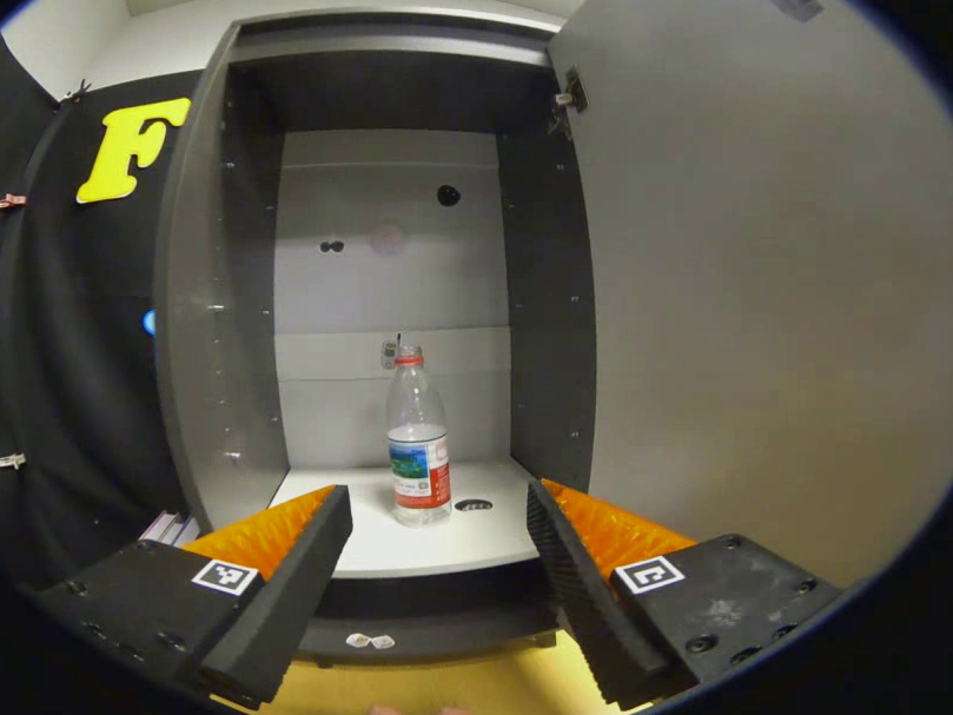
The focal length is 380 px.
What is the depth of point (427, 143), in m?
0.591
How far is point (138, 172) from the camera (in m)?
0.607
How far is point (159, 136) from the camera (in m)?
0.625
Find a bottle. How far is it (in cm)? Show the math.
Position in the image: (416, 412)
Edge pixels: (387, 432), (446, 429)
Size in pixels = √((446 - 387)² + (432 - 429)²) = 59 px
True size ≈ 6.0 cm
Depth = focal length · true size / size in pixels = 380 · 6.0 / 59 = 38.6 cm
